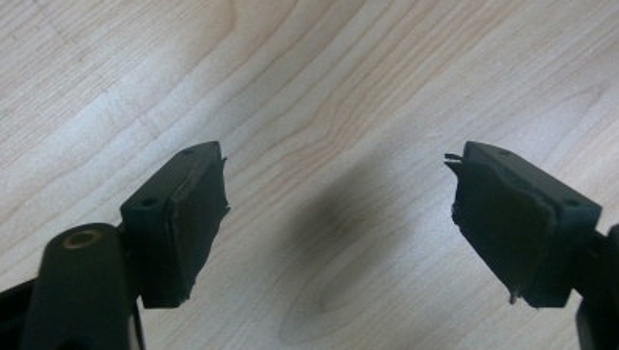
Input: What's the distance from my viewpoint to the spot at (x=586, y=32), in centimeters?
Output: Somewhere near 14.4 cm.
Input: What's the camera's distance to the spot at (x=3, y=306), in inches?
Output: Approximately 2.5 in.
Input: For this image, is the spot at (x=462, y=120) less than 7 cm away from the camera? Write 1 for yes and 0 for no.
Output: 0
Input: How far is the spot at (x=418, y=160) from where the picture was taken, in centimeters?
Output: The camera is 14.3 cm from the spot at (x=418, y=160).
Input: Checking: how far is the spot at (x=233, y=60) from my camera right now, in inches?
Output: I'd estimate 5.8 in.
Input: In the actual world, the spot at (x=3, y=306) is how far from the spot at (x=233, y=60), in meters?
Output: They're about 0.114 m apart.
